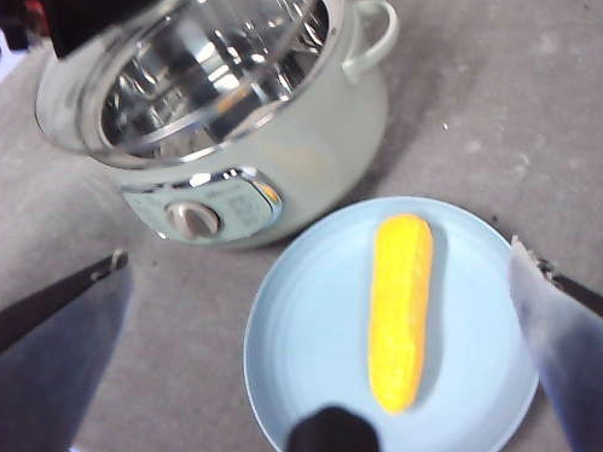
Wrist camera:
[request] What is the distance that the fingertips are from the lid?
[reply] 41.9 centimeters
[request] What is the distance that the fingertips are from the plate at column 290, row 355?
[reply] 27.7 centimeters
[request] What is the distance that the fingertips are from the steamer?
[reply] 25.1 centimeters
[request] What is the distance that the fingertips are from the corn?
[reply] 22.7 centimeters
